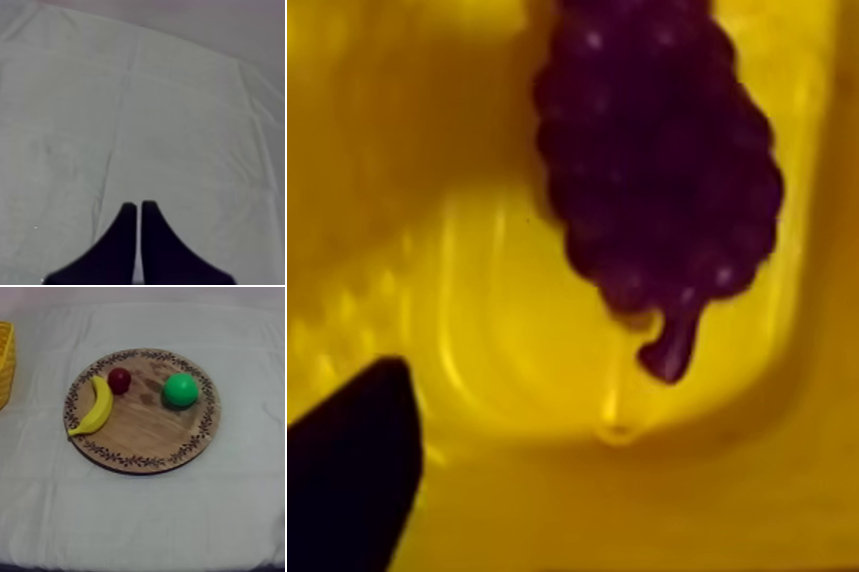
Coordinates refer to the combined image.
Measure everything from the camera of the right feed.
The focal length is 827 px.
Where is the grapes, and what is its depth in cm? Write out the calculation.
Location: (654, 162)
Edges: (547, 183), (746, 93)
Span in the image = √((746 - 547)² + (183 - 93)²) = 218 px
Actual span ≈ 6.7 cm
Distance = focal length · actual span / span in the image = 827 · 6.7 / 218 = 25.4 cm
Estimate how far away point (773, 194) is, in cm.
24.7
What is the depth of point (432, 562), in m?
0.222
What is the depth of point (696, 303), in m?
0.252
